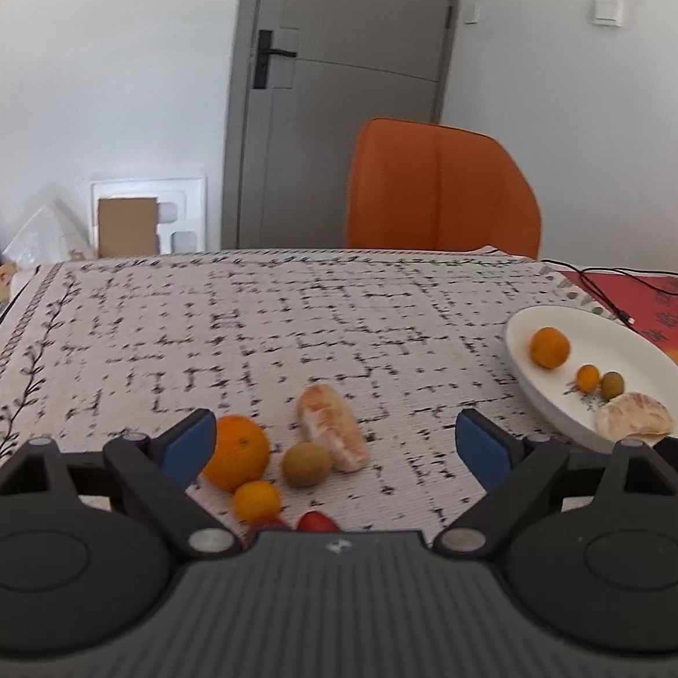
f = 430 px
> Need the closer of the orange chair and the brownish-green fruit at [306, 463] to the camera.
That would be the brownish-green fruit.
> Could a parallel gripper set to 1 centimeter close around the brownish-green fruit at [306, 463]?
no
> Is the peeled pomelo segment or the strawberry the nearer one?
Pretty sure it's the strawberry.
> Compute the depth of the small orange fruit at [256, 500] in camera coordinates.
It's 19.8 centimeters away.
